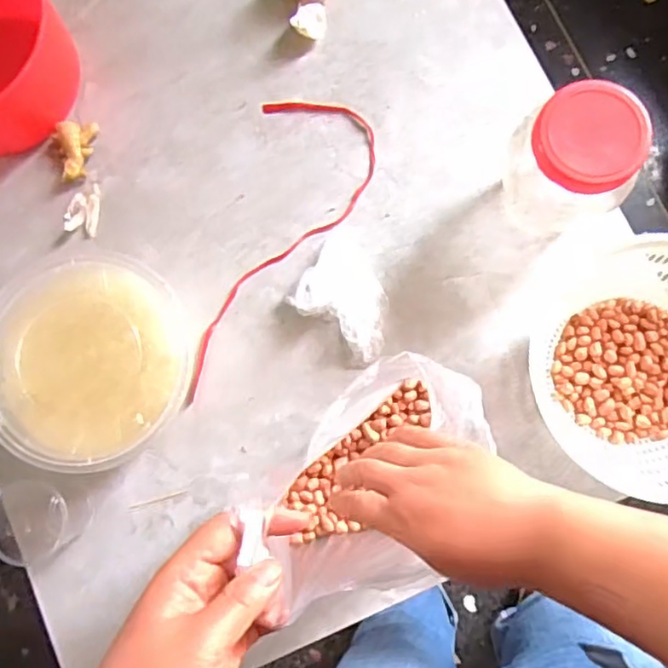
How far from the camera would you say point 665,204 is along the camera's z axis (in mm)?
1175

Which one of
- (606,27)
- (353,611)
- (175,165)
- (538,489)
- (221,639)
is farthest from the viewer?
(606,27)

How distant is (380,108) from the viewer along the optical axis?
627 mm

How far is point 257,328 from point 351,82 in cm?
27.7

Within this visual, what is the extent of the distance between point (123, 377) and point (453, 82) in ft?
1.438

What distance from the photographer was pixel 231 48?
64.2 cm

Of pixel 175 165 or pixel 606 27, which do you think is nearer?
pixel 175 165

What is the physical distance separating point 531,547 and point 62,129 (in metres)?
0.590

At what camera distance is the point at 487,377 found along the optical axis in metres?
0.587

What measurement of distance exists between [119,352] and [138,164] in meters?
0.226

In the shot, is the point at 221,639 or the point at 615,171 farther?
the point at 615,171

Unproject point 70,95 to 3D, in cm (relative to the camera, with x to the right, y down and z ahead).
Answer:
(-27.8, -25.2, 63.8)

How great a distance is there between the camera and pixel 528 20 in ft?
4.017

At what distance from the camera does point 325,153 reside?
24.61 inches

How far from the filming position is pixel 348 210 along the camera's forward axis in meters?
0.614

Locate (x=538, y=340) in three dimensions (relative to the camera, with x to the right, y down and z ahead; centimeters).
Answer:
(19.7, 0.6, 58.2)

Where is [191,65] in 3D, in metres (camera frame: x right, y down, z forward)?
(-0.152, -0.287, 0.644)

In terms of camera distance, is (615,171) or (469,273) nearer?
(615,171)

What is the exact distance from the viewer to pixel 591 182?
0.467 metres

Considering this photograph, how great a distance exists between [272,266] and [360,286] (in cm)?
9.3

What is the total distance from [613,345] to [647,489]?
13.3 centimetres

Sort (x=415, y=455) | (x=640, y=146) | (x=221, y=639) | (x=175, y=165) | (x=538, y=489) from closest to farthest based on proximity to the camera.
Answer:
(x=221, y=639) → (x=538, y=489) → (x=415, y=455) → (x=640, y=146) → (x=175, y=165)

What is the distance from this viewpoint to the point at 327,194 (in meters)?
0.620
